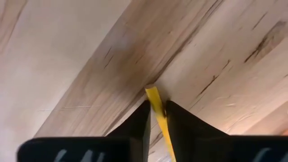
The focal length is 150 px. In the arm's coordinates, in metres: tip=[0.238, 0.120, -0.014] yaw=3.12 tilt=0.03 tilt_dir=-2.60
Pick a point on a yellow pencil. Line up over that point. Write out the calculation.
Yellow pencil: pixel (155, 101)
Going straight down, the gripper lands at: (161, 105)
Gap right in the image ≈ -0.004 m
Gap up in the image ≈ 0.007 m
Image right, in the arm's axes = (cos(yaw), sin(yaw)) = (cos(3.12), sin(3.12)) = (-1.000, 0.022)
Image up, in the arm's axes = (-sin(yaw), cos(yaw)) = (-0.022, -1.000)
Move = gap right × image right + gap up × image up = -0.004 × (-1.000, 0.022) + 0.007 × (-0.022, -1.000) = (0.004, -0.007) m
Goal = tip + move = (0.238, 0.120) + (0.004, -0.007) = (0.242, 0.113) m
Distance to move = √(0.004² + (-0.007)²) = 0.008 m
Lined up before the move (within 0.02 m)? 0.008 < 0.02, so yes
